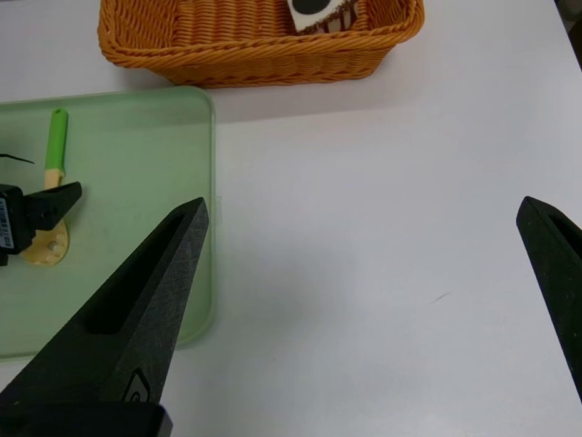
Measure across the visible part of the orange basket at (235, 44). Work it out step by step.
Physical size ≈ 26.5 cm
Edges: (100, 43), (396, 43)
Size in pixels = 396 - 100 = 296 px
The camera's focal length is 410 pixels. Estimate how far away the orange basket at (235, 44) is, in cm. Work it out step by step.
Depth = focal length × physical size / size in pixels = 410 × 26.5 / 296 = 36.7 cm
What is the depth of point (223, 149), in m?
0.419
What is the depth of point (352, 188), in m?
0.401
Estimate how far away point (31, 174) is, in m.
0.410
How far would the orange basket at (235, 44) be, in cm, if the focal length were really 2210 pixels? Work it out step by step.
Depth = focal length × physical size / size in pixels = 2210 × 26.5 / 296 = 197.9 cm
